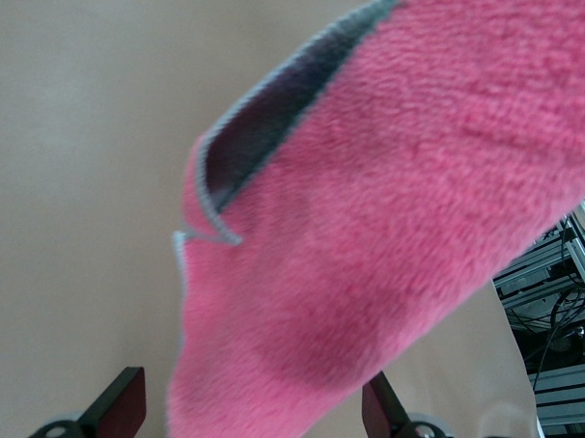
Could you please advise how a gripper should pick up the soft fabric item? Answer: Pinch a corner or edge gently.
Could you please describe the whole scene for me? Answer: A fluffy pink cloth with a greyish-blue edge hangs across much of the view, with one part folded over to show a dark underside. Behind it is a plain beige surface, and dark gripper fingers are visible at the bottom. On the right, beyond the edge of the surface, there are metal frame pieces and dark cables.
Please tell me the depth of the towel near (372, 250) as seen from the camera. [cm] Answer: approx. 12.2 centimetres
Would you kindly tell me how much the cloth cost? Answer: I'm sorry, but the photo can't show what the cloth cost.
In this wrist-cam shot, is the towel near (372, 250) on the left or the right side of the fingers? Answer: right
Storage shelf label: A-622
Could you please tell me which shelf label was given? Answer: Shelf A-622.
